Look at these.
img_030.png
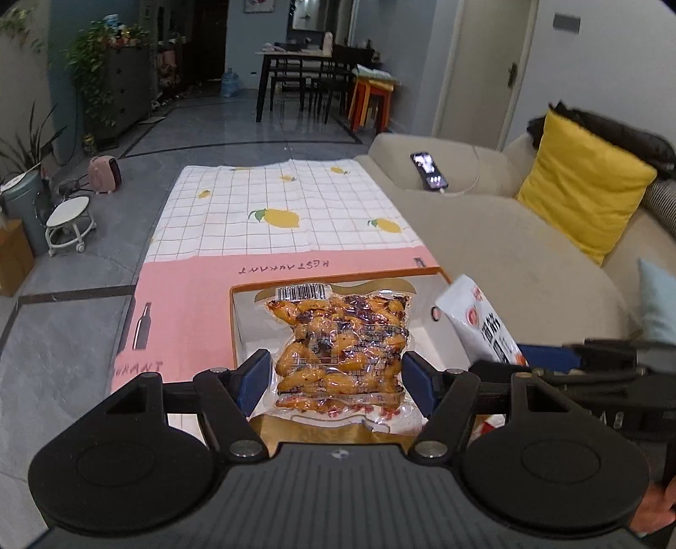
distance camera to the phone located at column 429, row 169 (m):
0.968
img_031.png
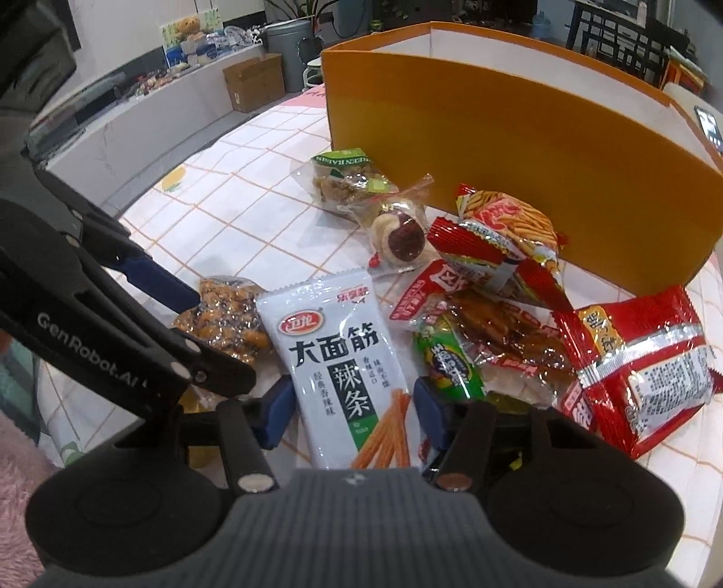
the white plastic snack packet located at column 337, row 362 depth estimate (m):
0.143
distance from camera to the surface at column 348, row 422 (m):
0.132
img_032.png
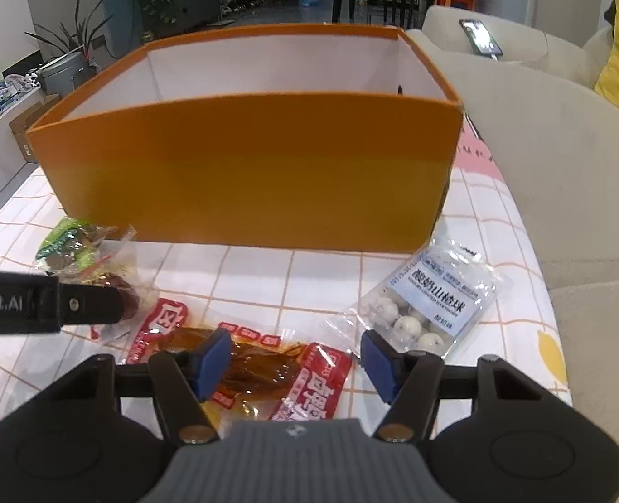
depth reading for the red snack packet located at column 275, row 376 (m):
0.165
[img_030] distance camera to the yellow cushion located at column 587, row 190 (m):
0.748
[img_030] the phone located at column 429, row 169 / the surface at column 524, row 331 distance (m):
0.641
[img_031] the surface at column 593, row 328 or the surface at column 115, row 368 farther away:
surface at column 593, row 328
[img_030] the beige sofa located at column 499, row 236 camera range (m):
0.772
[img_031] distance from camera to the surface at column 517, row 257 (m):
0.154
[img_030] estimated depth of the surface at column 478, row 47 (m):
1.897
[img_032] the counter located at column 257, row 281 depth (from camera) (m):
0.221
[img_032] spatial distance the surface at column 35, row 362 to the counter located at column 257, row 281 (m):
0.178
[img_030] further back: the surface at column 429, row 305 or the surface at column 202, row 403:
surface at column 429, row 305
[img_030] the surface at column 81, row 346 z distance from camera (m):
0.782
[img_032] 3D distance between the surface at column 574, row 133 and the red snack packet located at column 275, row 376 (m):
0.549
